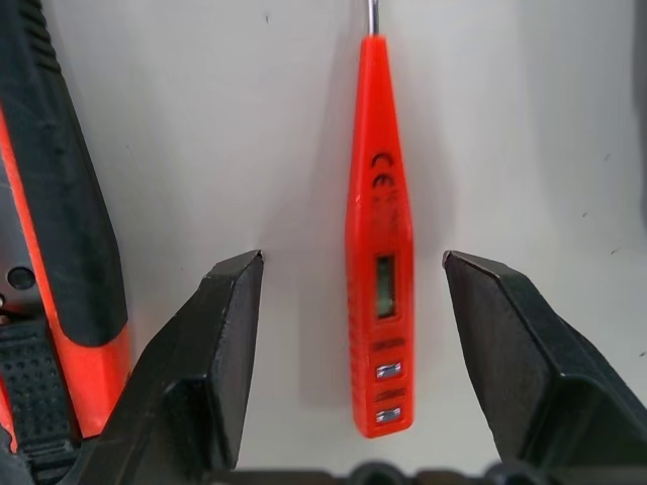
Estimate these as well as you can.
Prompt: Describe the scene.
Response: A red-orange tester screwdriver with a small display window lies on a pale surface, between two black gripper fingers. Part of an orange-and-black utility knife is visible at the left edge.

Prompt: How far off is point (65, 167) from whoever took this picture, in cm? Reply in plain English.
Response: 8.3 centimetres or so.

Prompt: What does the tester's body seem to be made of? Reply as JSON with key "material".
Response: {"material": "plastic"}

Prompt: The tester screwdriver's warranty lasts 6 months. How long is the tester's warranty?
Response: The tester's warranty lasts 6 months.

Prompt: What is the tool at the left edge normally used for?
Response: It is normally used for cutting things such as cardboard, tape or packaging.

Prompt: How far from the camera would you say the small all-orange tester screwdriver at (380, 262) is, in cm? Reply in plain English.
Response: The depth is 10.2 centimetres.

